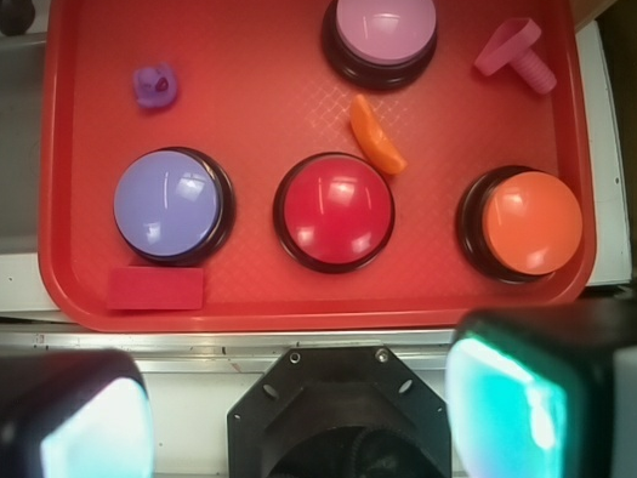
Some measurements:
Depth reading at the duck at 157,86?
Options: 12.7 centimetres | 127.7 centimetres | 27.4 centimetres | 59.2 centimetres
27.4 centimetres

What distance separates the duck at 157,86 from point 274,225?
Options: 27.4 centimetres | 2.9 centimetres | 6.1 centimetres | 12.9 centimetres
12.9 centimetres

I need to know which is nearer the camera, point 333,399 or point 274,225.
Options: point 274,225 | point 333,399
point 333,399

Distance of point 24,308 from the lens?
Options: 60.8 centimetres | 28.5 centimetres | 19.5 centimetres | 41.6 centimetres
28.5 centimetres

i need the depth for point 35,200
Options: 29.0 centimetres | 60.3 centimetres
29.0 centimetres

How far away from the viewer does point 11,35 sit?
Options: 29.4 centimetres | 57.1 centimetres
29.4 centimetres

